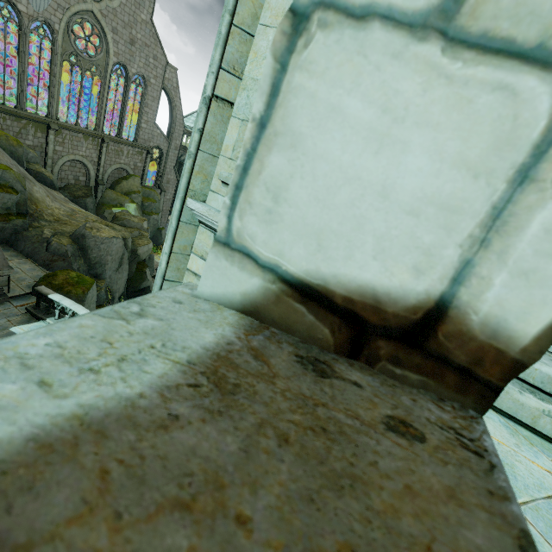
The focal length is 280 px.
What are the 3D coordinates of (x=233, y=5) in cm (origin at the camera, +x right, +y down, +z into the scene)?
(-44, -278, 284)

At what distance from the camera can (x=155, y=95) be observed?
3148cm

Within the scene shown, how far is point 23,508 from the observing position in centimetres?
21

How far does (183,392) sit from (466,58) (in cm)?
57

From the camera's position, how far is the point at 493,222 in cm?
39

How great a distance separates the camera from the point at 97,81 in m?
34.1

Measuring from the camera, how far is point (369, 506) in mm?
264

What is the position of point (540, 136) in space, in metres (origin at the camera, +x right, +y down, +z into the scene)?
(0.34, -0.18, 0.36)

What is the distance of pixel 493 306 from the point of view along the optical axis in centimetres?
40

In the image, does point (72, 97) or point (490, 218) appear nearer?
point (490, 218)

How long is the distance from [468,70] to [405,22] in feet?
0.38

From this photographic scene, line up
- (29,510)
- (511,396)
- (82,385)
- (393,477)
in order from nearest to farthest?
1. (29,510)
2. (393,477)
3. (82,385)
4. (511,396)

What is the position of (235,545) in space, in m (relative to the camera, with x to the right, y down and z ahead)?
(-0.03, 0.21, 0.21)

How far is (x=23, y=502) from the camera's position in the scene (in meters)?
0.21

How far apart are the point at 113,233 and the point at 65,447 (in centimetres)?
2074

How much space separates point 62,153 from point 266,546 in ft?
115

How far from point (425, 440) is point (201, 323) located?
15.5 inches

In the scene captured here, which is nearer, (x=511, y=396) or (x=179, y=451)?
(x=179, y=451)

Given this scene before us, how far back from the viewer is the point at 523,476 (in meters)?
1.60

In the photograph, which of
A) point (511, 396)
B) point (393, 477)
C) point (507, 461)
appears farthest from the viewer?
point (511, 396)

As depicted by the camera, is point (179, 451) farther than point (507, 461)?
No

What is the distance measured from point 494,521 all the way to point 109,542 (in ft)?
1.16

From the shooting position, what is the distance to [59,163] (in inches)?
1033
